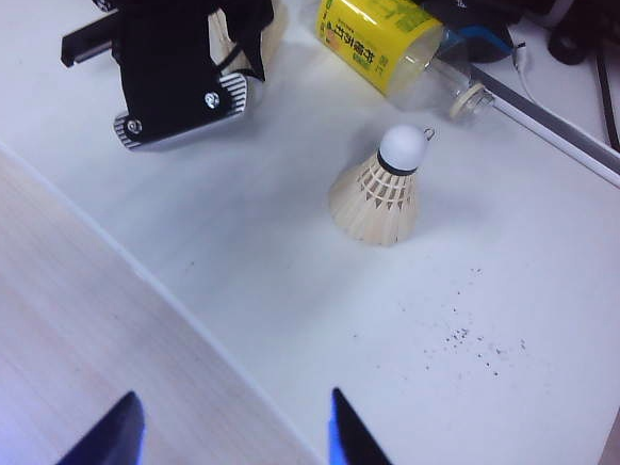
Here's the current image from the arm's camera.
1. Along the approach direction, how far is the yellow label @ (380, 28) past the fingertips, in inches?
Approximately 12.6 in.
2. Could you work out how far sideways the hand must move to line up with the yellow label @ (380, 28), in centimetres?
Right: 7.4 cm.
